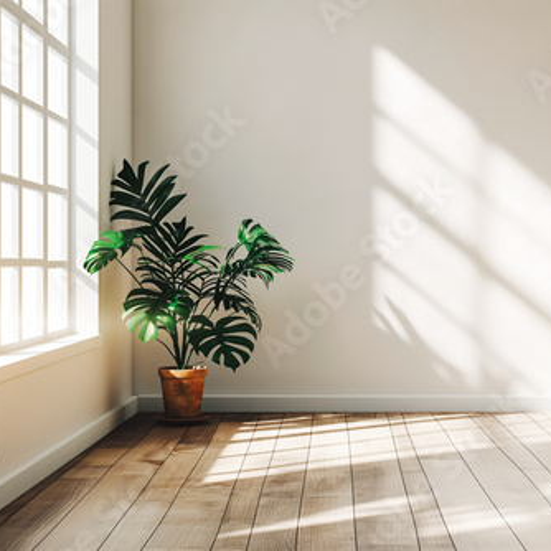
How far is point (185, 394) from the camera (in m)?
3.684
